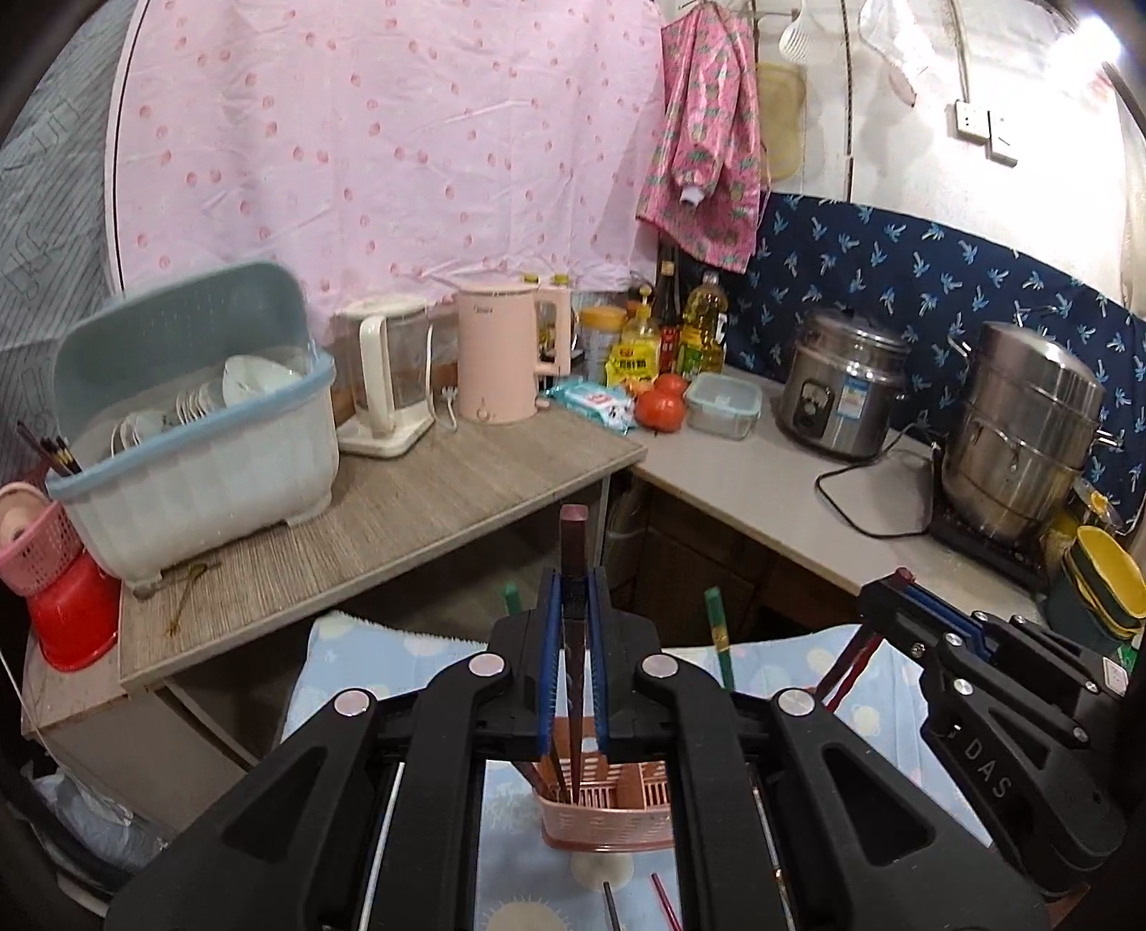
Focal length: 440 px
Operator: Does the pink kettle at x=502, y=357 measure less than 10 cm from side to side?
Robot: no
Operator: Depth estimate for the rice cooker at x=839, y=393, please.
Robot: 69.1 cm
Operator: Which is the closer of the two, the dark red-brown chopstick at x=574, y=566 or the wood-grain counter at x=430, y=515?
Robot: the dark red-brown chopstick
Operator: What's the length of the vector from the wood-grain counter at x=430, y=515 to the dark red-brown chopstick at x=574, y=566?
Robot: 44.7 cm
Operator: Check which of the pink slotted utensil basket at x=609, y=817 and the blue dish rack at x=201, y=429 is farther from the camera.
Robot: the blue dish rack
